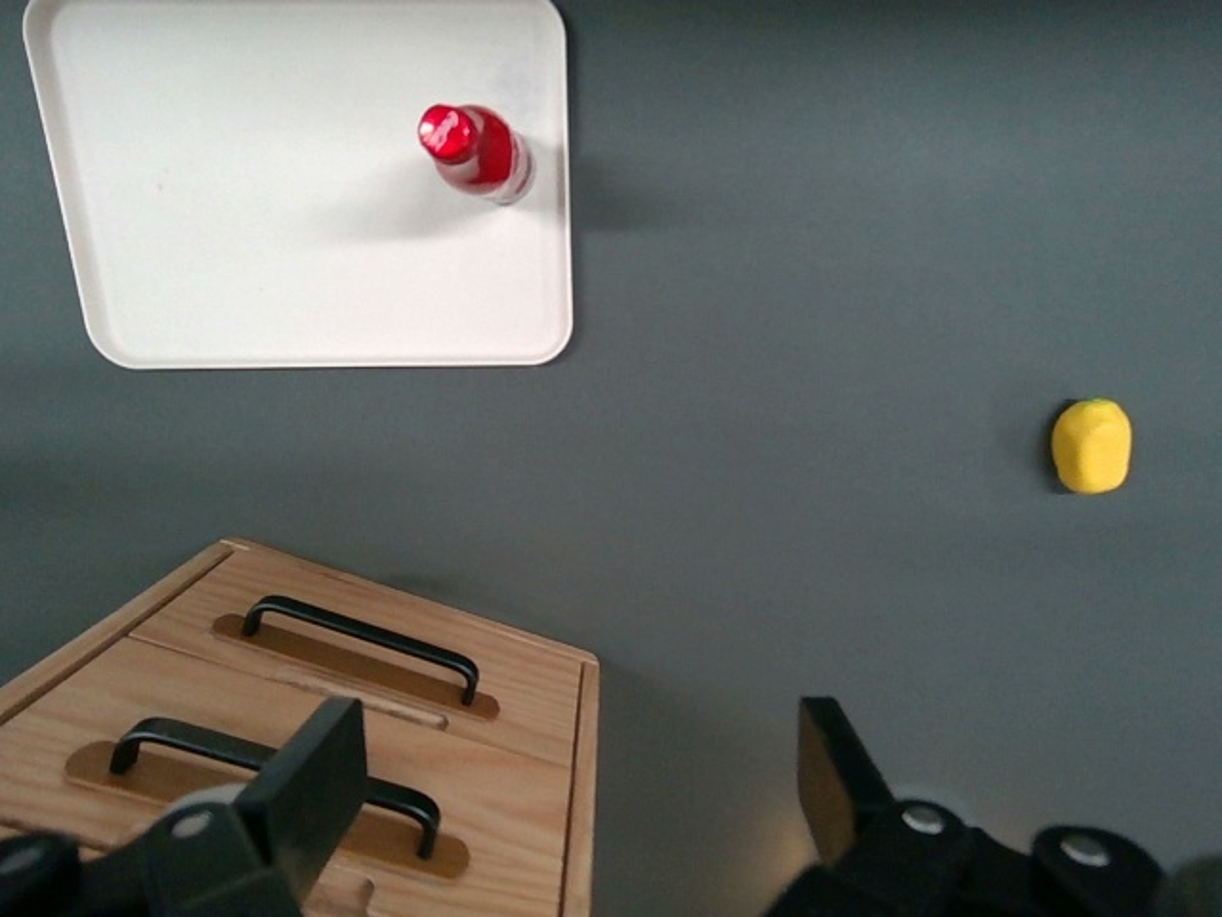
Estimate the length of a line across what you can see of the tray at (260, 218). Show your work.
Physical size ~ 37.6 cm
Edges: (58, 185), (565, 179)
Apparent size = sqrt((565 - 58)**2 + (185 - 179)**2) = 507 px
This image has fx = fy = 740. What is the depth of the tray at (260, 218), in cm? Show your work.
Distance from the camera = focal length * physical size / apparent size = 740 * 37.6 / 507 = 54.9 cm
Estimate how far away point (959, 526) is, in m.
0.634
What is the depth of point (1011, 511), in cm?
63.1
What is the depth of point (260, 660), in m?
0.483
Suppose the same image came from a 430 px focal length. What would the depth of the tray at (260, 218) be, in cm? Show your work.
Distance from the camera = focal length * physical size / apparent size = 430 * 37.6 / 507 = 31.9 cm
